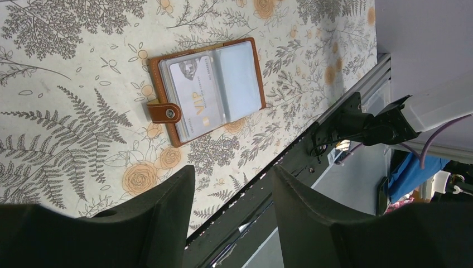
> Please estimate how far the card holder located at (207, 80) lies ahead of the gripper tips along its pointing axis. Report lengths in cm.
Roughly 15.5cm.
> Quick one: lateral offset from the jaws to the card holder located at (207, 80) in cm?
Roughly 3.4cm to the left.
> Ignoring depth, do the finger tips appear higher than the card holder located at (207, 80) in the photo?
No.
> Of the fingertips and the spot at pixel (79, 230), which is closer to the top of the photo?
The fingertips are closer to the top edge than the spot at pixel (79, 230).
